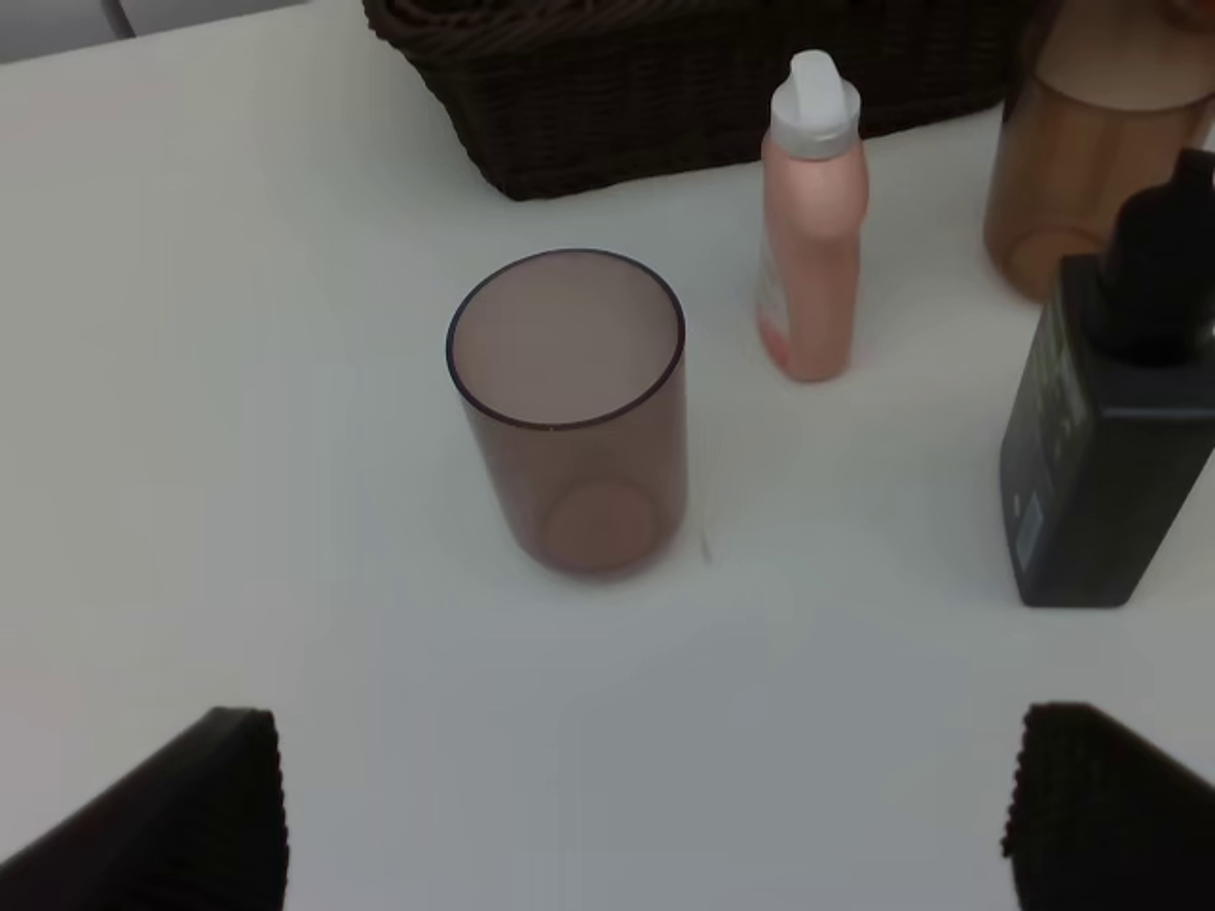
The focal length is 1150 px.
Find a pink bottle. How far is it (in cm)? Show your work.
Position in the image: (817, 175)
Edges: (765, 214), (861, 218)
Apparent size = sqrt((861 - 765)^2 + (218 - 214)^2) = 96 px
Physical size: about 3.2 cm
Depth = focal length * physical size / apparent size = 1150 * 3.2 / 96 = 38.3 cm
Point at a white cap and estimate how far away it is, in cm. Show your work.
Position in the image: (817, 105)
Edges: (815, 52), (815, 158)
Apparent size = 158 - 52 = 106 px
Physical size: about 3.2 cm
Depth = focal length * physical size / apparent size = 1150 * 3.2 / 106 = 34.7 cm
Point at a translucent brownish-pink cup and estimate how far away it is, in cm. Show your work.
Position in the image: (566, 340)
Edges: (564, 251), (569, 570)
Apparent size = sqrt((569 - 564)^2 + (570 - 251)^2) = 319 px
Physical size: about 11.0 cm
Depth = focal length * physical size / apparent size = 1150 * 11.0 / 319 = 39.7 cm
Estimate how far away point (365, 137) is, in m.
0.553
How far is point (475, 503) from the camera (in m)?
0.432
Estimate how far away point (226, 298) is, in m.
0.496
